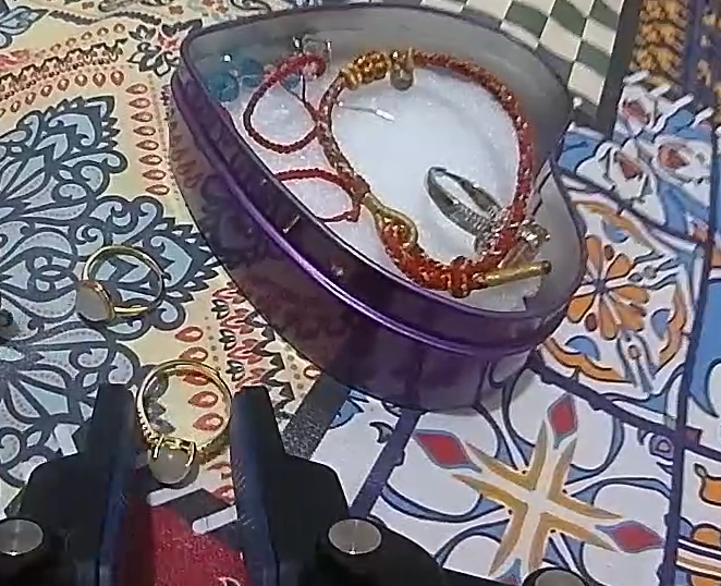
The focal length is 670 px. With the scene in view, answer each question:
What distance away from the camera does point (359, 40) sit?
0.168 m

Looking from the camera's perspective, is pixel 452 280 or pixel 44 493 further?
pixel 452 280

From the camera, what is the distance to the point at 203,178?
143 millimetres

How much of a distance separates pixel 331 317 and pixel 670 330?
10.3 cm

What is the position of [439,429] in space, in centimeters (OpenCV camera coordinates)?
(1.7, 2.8, 13.9)

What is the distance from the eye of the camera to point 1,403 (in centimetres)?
12.0

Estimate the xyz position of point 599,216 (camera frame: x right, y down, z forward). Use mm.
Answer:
(72, -21, 189)

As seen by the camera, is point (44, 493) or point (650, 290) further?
point (650, 290)

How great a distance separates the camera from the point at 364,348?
13.1 centimetres

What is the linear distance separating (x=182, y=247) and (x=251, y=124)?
33 millimetres

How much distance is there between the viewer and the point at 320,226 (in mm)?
120

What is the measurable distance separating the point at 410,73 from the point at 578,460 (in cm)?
10.3

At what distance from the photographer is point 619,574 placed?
0.398ft

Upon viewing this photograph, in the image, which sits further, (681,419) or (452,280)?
(681,419)

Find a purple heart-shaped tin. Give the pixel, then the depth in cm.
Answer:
(423, 341), 12.3 cm

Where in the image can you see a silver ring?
[461,196]

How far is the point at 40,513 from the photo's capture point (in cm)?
8.0

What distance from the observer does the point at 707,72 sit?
0.799 feet

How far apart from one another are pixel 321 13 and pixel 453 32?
0.038 metres

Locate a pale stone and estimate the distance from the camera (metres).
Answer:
(178, 409), 0.126 metres
